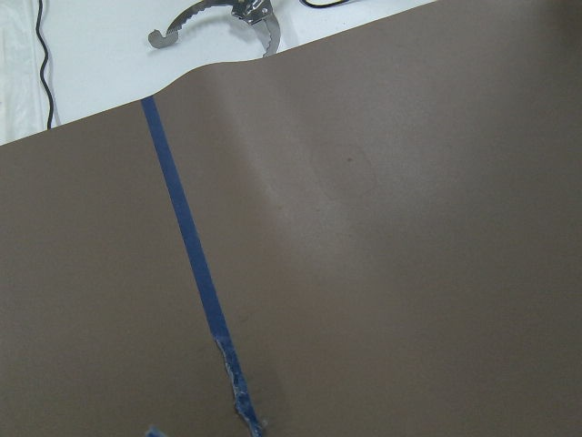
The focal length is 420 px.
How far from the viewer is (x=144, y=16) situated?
528 millimetres

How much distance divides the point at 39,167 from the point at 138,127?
77mm

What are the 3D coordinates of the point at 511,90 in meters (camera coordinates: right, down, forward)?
(0.165, -0.098, 0.317)

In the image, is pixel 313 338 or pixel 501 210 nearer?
pixel 313 338

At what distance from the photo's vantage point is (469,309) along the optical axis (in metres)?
0.250

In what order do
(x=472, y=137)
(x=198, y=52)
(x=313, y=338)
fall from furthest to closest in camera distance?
1. (x=198, y=52)
2. (x=472, y=137)
3. (x=313, y=338)

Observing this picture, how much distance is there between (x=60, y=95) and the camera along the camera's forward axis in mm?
479

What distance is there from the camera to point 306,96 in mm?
325

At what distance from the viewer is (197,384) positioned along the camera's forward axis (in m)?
0.240

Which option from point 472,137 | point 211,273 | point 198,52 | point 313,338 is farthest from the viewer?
point 198,52

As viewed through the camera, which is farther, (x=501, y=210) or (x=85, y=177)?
(x=85, y=177)

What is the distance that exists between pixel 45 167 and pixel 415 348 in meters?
0.284

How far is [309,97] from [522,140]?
0.156m

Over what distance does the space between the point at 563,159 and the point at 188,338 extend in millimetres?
274

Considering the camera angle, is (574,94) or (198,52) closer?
(574,94)

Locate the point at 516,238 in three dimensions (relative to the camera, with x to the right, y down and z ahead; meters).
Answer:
(0.142, 0.011, 0.267)

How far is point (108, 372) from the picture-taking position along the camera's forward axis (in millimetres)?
246

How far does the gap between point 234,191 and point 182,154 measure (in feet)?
0.168

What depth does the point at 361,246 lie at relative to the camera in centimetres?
27.0

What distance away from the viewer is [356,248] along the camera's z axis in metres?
0.270

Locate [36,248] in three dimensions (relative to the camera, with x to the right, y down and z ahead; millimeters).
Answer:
(-171, 18, 283)

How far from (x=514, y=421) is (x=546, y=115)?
212 millimetres

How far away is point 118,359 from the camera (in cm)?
24.9
